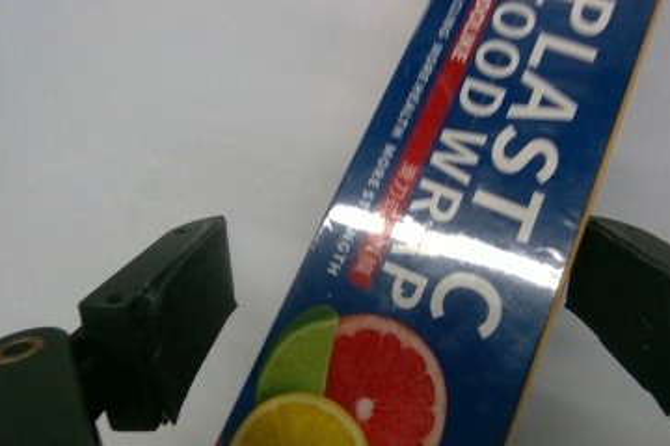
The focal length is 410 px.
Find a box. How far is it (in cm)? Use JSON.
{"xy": [401, 352], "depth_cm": 8.0}
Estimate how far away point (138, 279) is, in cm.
6.7
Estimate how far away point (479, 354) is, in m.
0.078
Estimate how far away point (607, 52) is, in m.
0.091
